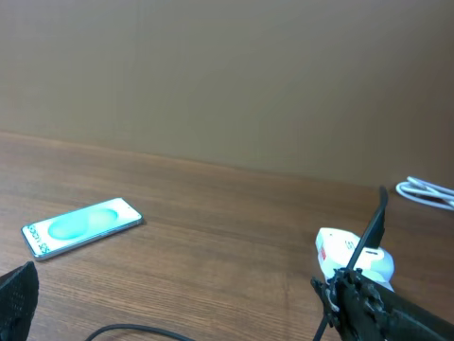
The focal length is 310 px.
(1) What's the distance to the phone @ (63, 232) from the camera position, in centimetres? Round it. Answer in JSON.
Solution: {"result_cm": 39}
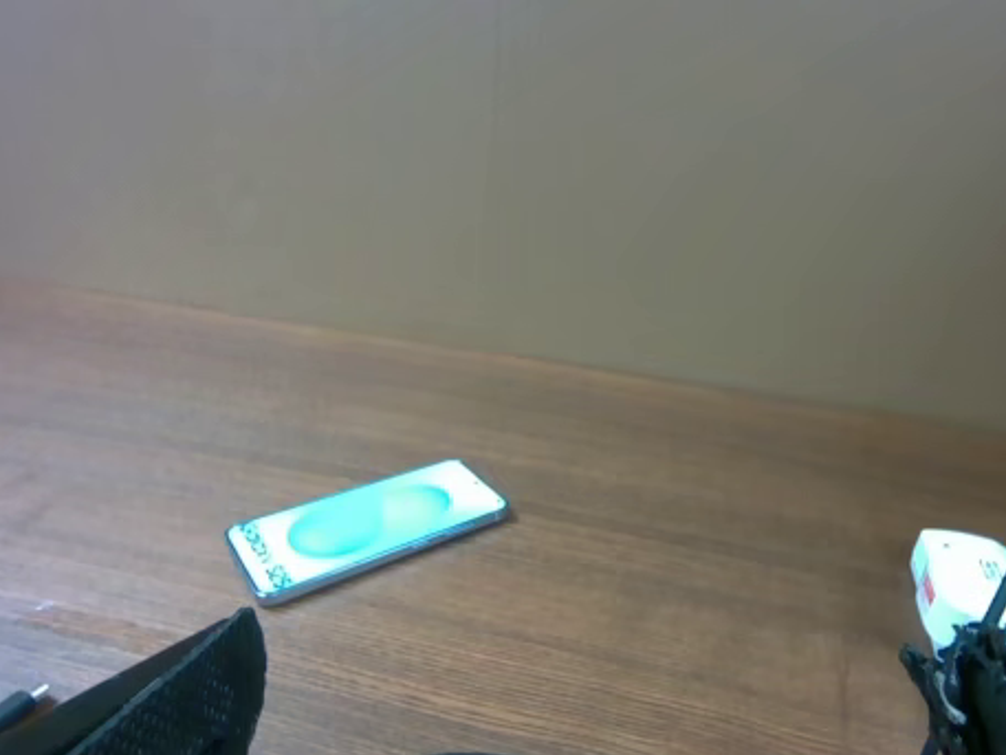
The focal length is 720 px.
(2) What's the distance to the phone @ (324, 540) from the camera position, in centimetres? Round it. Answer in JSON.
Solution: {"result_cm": 39}
